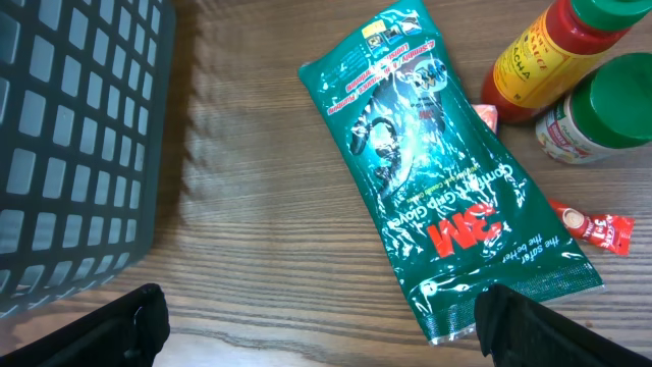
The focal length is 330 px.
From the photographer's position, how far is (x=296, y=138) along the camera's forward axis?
351 millimetres

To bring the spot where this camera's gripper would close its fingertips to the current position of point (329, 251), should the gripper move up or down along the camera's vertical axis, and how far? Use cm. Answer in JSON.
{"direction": "down", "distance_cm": 3.2}

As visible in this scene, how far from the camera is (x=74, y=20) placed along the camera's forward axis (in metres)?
0.231

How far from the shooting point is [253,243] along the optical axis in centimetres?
34.0

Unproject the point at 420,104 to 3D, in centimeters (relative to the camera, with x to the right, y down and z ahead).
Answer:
(8.3, -7.1, 29.3)

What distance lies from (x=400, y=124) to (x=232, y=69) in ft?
0.668

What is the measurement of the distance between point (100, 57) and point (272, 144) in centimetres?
16.4

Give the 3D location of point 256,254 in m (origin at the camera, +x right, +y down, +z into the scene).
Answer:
(-0.072, 0.071, 0.338)

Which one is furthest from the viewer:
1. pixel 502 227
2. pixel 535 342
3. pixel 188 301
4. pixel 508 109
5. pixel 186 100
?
pixel 186 100

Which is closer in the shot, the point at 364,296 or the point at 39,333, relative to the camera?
the point at 364,296

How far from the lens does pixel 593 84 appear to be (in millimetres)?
239

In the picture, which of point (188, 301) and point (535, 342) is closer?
point (535, 342)

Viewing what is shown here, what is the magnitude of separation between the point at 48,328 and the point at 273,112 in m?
0.339

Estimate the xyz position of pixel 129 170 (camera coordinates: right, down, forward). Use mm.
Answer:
(-179, -13, 297)

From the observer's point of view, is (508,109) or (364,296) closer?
(508,109)

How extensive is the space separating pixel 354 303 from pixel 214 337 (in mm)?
145

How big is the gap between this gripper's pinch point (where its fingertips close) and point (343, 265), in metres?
0.234

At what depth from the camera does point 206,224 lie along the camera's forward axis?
34.9cm

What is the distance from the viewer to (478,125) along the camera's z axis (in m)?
0.276

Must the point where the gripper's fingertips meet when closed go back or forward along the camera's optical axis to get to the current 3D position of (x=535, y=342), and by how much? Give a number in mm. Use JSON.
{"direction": "back", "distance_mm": 21}

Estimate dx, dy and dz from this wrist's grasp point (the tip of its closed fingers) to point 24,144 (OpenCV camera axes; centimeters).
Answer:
(-18.2, -5.8, 10.3)

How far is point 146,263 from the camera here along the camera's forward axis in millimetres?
352

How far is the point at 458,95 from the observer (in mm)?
283

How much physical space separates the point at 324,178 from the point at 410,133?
0.097 metres

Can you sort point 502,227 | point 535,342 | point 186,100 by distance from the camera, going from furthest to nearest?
point 186,100, point 502,227, point 535,342

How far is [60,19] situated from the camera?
0.220 metres

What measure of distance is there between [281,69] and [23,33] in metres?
0.217
